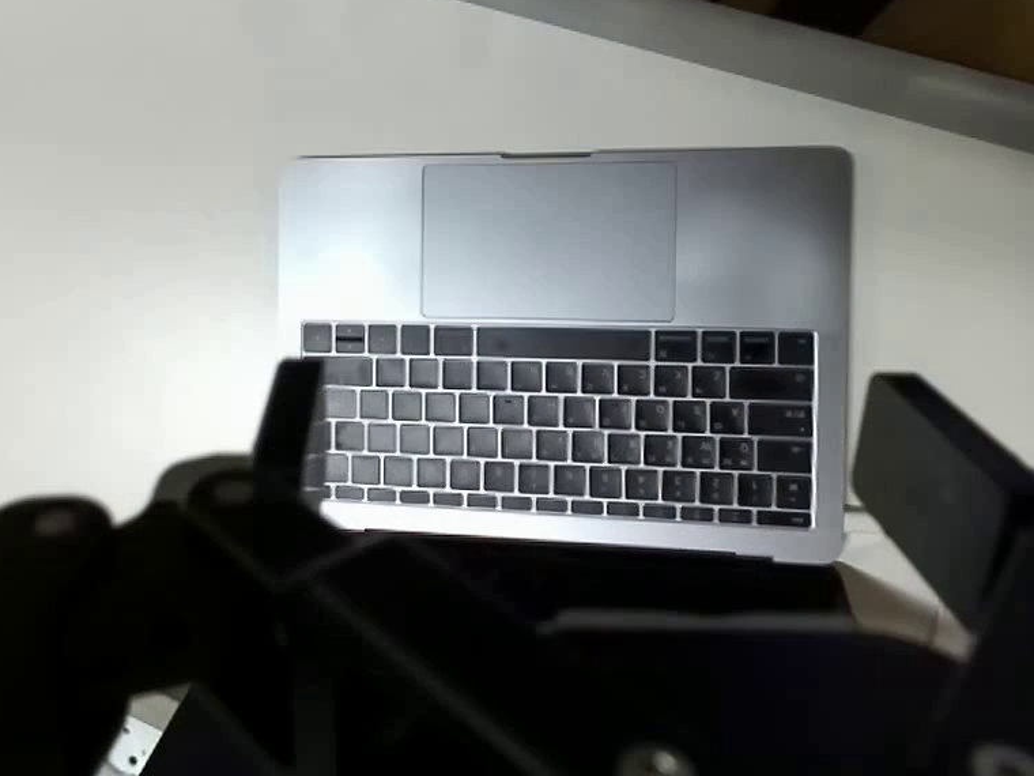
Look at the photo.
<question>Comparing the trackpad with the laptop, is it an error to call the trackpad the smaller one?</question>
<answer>No.</answer>
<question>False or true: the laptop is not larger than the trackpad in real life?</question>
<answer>False.</answer>
